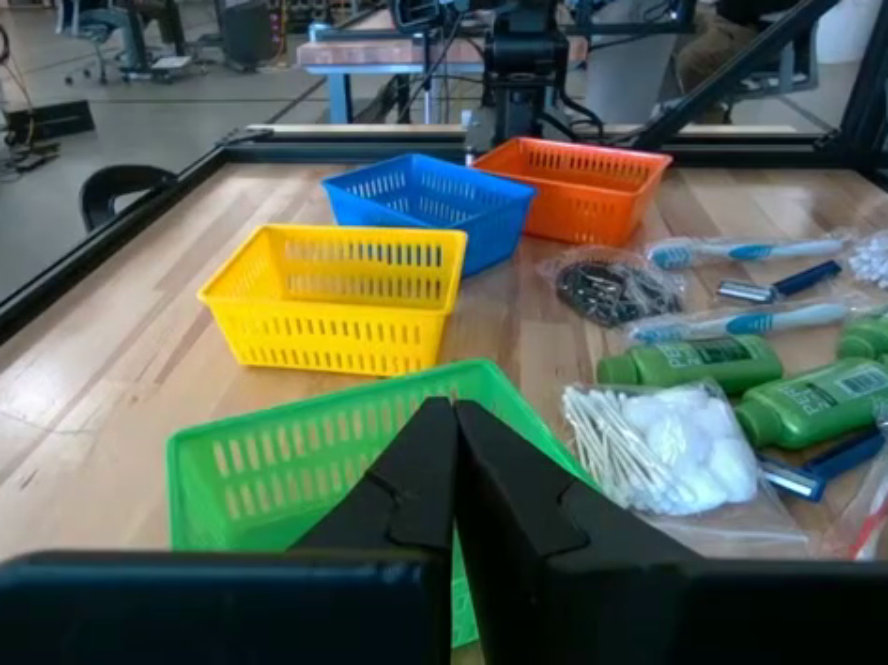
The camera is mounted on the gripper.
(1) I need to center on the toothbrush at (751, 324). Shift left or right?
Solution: Right.
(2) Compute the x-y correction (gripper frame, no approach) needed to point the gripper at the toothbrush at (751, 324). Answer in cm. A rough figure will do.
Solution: 23 cm to the right, then 8 cm down.
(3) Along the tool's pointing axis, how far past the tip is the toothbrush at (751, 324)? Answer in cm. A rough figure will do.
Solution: 29 cm.
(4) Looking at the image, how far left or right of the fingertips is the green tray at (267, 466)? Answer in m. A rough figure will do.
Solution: 0.07 m to the left.
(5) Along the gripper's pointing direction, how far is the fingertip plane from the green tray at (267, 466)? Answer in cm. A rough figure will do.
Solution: 15 cm.
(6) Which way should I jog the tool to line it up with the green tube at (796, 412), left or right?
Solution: Right.
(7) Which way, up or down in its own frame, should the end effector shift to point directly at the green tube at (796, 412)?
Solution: Down.
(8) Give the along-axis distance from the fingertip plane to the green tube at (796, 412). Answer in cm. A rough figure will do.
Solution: 18 cm.
